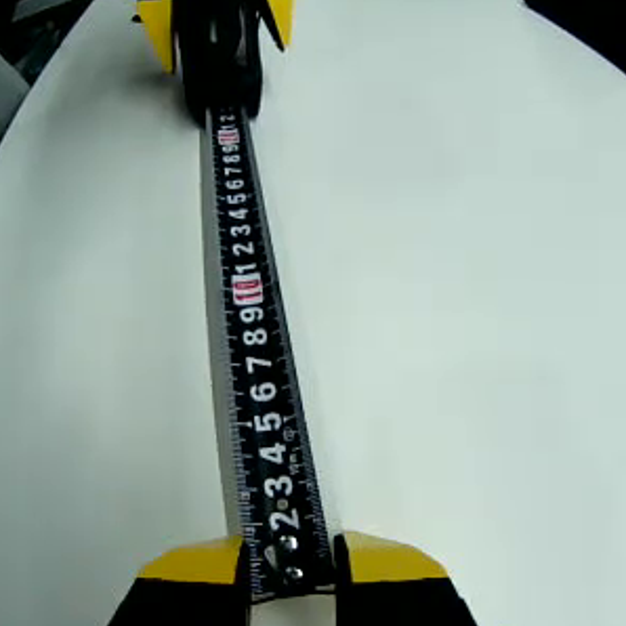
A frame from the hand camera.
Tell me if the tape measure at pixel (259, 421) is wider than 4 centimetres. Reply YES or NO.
NO
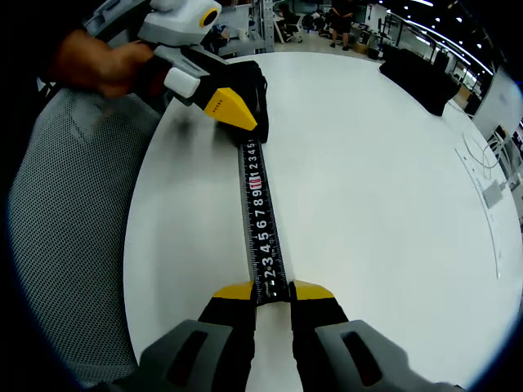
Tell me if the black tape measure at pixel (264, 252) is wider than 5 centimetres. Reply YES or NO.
NO
